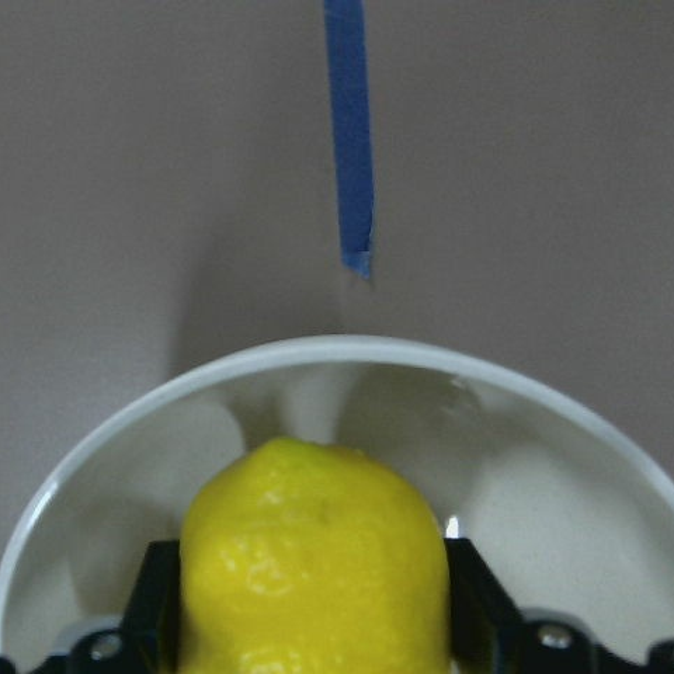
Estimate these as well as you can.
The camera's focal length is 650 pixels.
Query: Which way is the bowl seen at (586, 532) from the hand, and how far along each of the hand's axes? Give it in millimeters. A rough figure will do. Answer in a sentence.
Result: The displacement from the fingertips to the bowl seen at (586, 532) in the end-effector frame is 66 millimeters right, 11 millimeters up and 2 millimeters back.
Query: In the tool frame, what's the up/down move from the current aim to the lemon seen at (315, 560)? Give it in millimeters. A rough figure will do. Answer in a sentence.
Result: Seen from the wrist camera, the lemon seen at (315, 560) sits off the gripper axis vertically, at 18 millimeters up.
